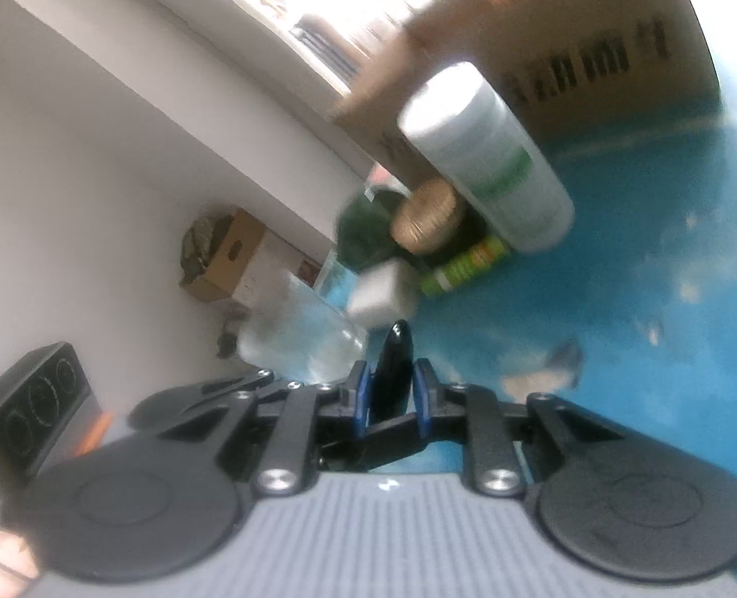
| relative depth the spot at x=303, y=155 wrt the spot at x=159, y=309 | -0.24 metres |
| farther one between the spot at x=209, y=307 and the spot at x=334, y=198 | The spot at x=209, y=307 |
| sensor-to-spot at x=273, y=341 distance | 0.26 metres |
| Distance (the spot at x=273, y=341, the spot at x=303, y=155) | 1.12 metres |
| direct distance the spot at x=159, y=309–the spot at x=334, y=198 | 0.92 metres |
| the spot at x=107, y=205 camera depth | 1.30 metres |
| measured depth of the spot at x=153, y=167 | 1.26 metres |
